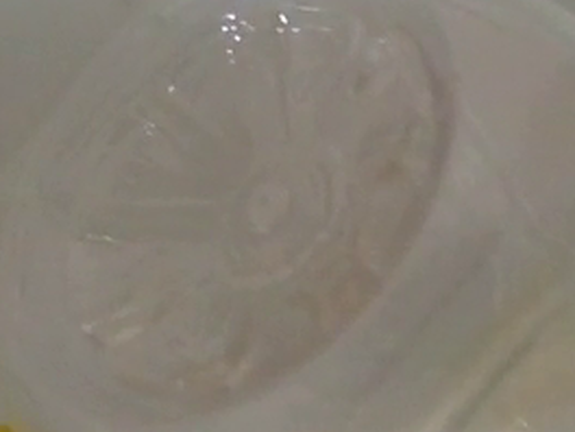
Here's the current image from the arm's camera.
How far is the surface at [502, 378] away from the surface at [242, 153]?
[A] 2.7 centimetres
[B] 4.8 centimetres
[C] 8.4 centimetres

B

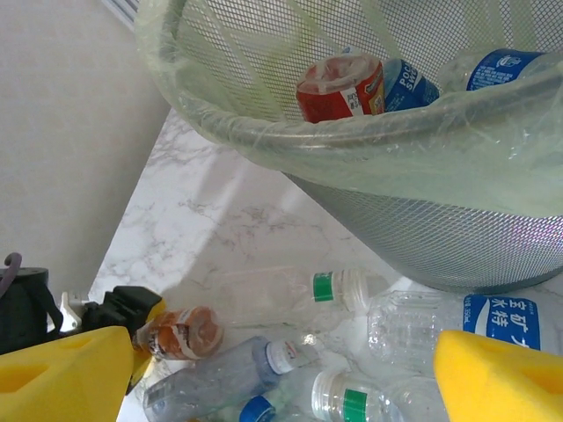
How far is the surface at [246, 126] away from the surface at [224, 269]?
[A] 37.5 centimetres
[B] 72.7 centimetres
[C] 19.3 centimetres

A

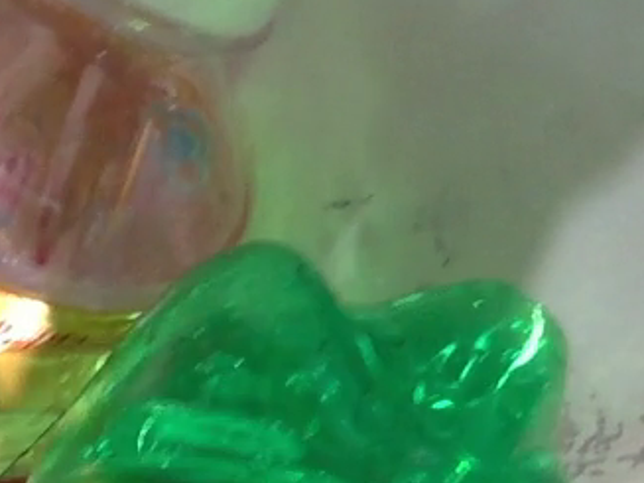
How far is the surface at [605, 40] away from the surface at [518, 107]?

1.2 centimetres

